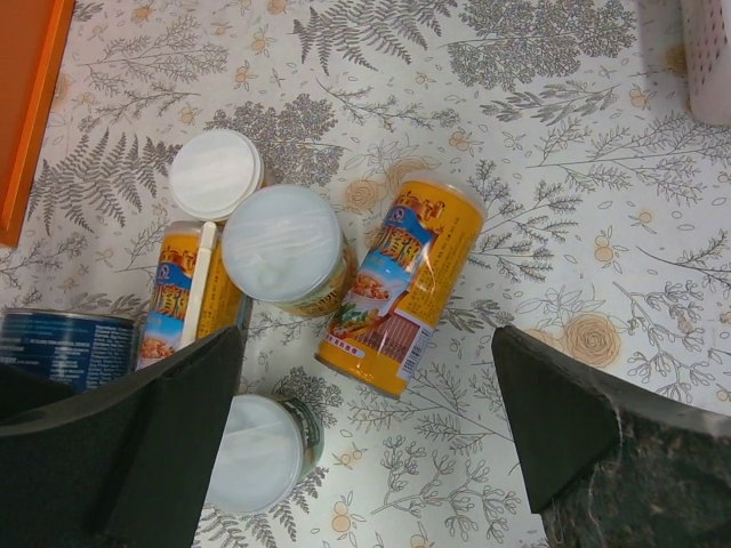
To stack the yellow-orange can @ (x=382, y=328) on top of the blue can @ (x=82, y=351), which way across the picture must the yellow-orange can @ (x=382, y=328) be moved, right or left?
Left.
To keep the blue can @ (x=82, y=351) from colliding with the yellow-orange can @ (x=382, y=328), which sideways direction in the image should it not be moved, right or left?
Right.
